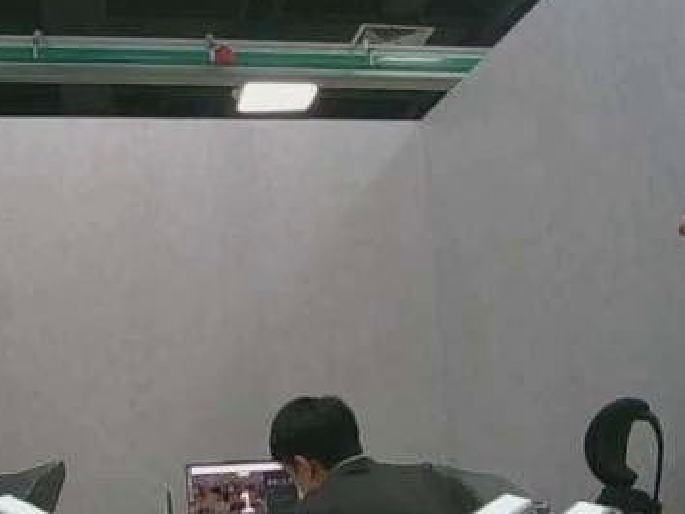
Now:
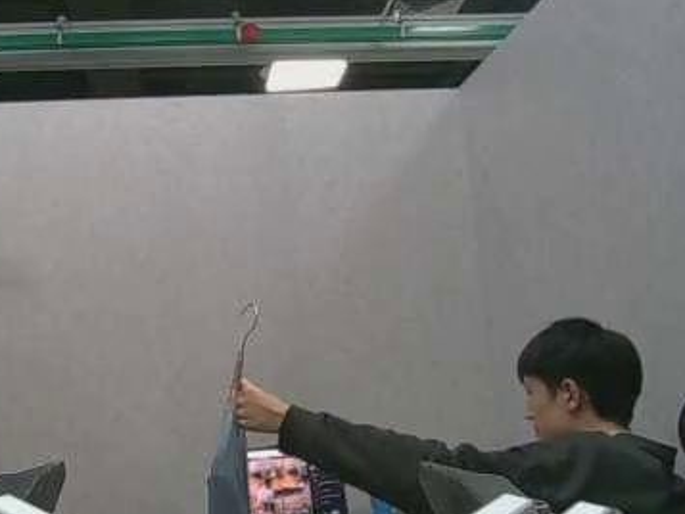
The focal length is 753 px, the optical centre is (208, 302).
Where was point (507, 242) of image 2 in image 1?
[462, 271]
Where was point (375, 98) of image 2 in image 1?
[341, 127]
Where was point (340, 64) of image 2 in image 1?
[310, 89]
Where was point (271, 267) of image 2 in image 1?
[236, 287]
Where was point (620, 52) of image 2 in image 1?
[568, 98]
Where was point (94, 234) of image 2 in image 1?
[64, 250]
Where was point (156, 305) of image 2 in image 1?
[122, 321]
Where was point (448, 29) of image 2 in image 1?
[414, 60]
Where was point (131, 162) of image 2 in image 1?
[102, 180]
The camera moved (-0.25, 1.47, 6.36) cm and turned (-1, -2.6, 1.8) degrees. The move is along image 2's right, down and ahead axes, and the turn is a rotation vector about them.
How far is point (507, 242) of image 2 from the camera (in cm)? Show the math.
In image 1: (462, 271)
Lens distortion: small
With the camera's turn undone = (462, 271) rotated by (1, 2.6, -1.8) degrees = (500, 249)
Shift in x = 500 - 507 = -7 px, too small to triangulate
Estimated depth ≈ 232.7 cm
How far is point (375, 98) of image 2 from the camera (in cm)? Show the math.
In image 1: (341, 127)
Lens distortion: small
With the camera's turn undone = (341, 127) rotated by (1, 2.6, -1.8) degrees = (371, 107)
Shift in y = 107 - 98 = 9 px, too small to triangulate
Estimated depth ≈ 257.7 cm
